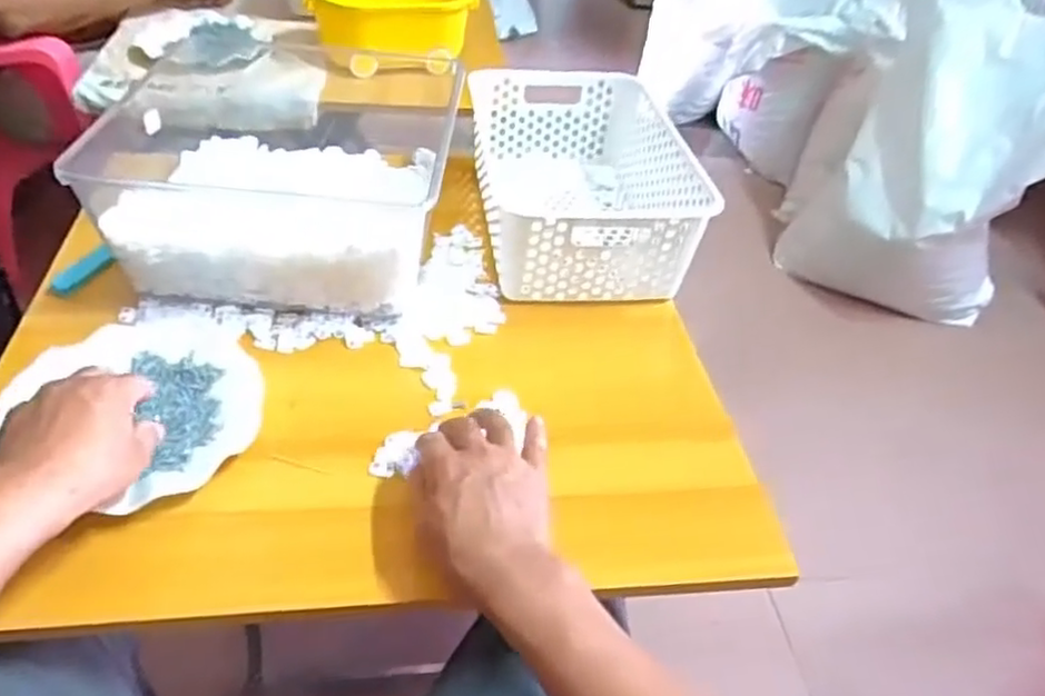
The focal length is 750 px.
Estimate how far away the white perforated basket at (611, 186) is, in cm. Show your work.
Edge pixels: (480, 197), (723, 197)
Real size ≈ 25.8 cm
Apparent size = 723 − 480 = 243 px
Depth = focal length × real size / apparent size = 750 × 25.8 / 243 = 79.6 cm
